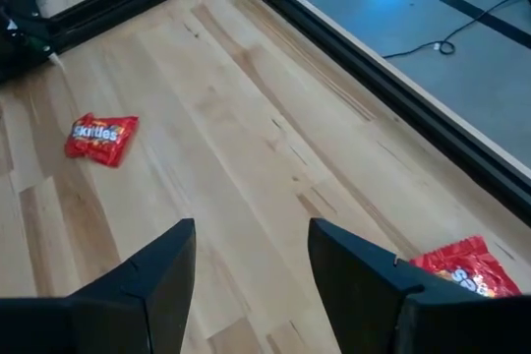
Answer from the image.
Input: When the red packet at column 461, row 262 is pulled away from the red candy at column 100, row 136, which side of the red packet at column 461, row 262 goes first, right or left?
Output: right
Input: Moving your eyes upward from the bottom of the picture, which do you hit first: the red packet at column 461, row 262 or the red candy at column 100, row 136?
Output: the red packet
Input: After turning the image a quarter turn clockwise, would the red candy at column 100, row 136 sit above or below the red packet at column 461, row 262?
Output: above
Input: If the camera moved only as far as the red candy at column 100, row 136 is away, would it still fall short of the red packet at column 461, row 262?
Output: no
